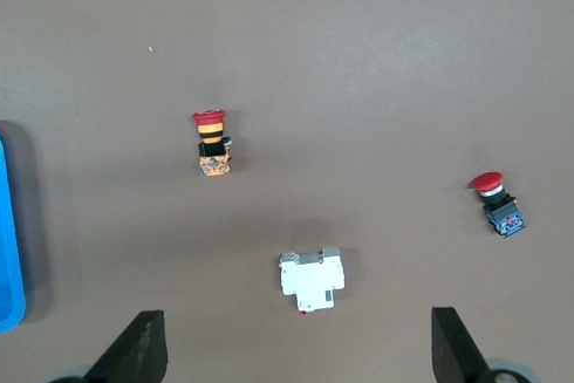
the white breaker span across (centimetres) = 7.8
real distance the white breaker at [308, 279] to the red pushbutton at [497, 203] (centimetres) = 25.4
